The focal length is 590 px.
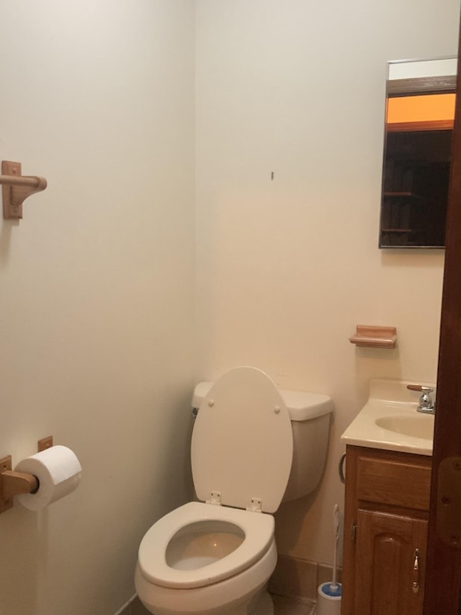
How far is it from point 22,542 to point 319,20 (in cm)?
190

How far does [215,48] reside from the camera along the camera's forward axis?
88.2 inches

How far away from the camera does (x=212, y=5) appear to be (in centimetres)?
223

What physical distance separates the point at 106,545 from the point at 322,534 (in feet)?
2.74

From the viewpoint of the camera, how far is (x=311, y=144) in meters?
2.14

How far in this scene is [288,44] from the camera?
213 cm

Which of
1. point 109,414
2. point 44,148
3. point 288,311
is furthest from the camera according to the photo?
point 288,311

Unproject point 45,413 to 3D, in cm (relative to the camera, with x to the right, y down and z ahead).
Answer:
(-49, 28, 159)

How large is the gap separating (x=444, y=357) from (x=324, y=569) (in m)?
1.86

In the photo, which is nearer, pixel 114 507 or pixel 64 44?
pixel 64 44

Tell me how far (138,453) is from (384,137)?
1360mm

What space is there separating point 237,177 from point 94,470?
1.17m

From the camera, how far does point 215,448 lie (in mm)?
2088

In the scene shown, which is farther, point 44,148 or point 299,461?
point 299,461

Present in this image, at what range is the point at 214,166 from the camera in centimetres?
229

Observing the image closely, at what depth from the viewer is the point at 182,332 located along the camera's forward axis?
229 centimetres

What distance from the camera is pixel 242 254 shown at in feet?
7.46

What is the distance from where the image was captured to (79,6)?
1.64 metres

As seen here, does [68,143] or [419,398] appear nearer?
[68,143]

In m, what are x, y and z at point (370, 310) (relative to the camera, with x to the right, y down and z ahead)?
(0.50, 0.01, 2.10)

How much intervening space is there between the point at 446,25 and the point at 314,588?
6.75 feet

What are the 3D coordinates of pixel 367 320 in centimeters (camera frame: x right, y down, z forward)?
(49, 5, 211)

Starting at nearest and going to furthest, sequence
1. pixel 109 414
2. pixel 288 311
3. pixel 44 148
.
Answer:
pixel 44 148, pixel 109 414, pixel 288 311
